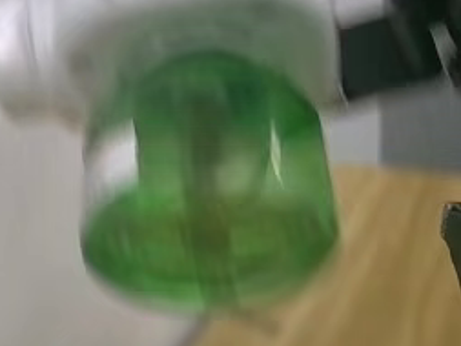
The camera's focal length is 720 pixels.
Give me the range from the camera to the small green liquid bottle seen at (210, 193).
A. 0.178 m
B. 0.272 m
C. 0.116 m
C
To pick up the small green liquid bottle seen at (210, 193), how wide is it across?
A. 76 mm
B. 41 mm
B
